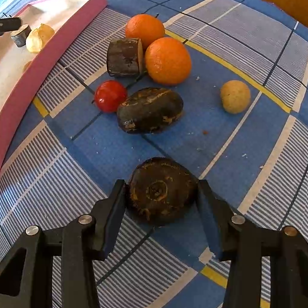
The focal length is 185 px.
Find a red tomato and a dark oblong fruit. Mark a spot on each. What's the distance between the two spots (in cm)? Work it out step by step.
Red tomato: at (110, 95), depth ≈ 13.5 cm
Dark oblong fruit: at (150, 110), depth ≈ 11.1 cm
Offset in the image plane ≈ 3.6 cm
Depth offset = 13.5 - 11.1 = 2.4 cm
Straight-line distance = √(offset in the image plane² + depth offset²) = √(3.6² + 2.4²) = 4.3 cm
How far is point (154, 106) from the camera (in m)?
0.111
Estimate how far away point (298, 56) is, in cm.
17.7
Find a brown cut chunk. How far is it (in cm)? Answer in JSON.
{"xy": [124, 57], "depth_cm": 13.9}
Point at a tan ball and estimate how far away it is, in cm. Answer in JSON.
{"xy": [235, 96], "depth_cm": 13.6}
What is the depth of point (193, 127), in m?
0.145
